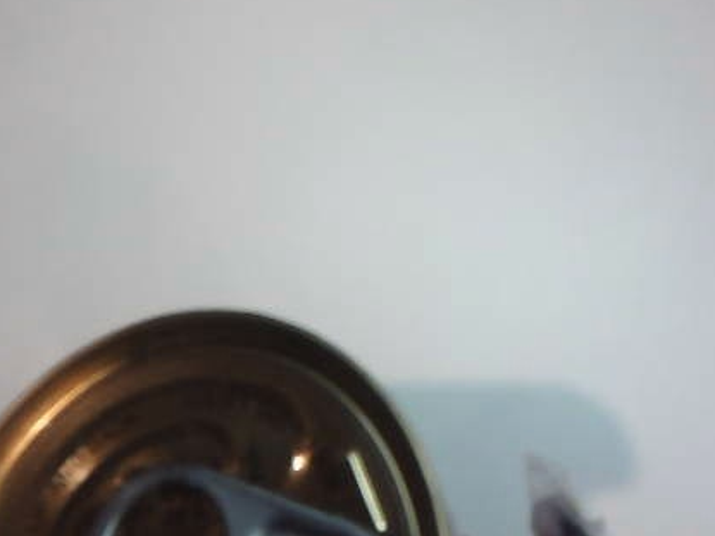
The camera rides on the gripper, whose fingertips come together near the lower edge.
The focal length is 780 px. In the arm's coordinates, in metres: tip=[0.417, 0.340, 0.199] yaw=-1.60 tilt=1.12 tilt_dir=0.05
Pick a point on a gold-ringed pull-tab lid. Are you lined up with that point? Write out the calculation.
Gold-ringed pull-tab lid: pixel (192, 485)
Going straight down, the gripper lands at: (250, 511)
Gap right in the picture: about -0.001 m
Gap up in the picture: about -0.001 m
Picture right, in the arm's axes = (cos(yaw), sin(yaw)) = (cos(-1.60), sin(-1.60)) = (-0.029, -1.000)
Picture up, in the arm's axes = (-sin(yaw), cos(yaw)) = (1.000, -0.029)
Move = gap right * picture right + gap up * picture up = -0.001 * (-0.029, -1.000) + (-0.001) * (1.000, -0.029) = (-0.001, 0.001) m
Target = tip + move = (0.417, 0.340) + (-0.001, 0.001) = (0.416, 0.341) m
Length of the move = sqrt((-0.001)^2 + 0.001^2) = 0.001 m
Lined up (within 0.02 m)? 0.001 < 0.02, so yes
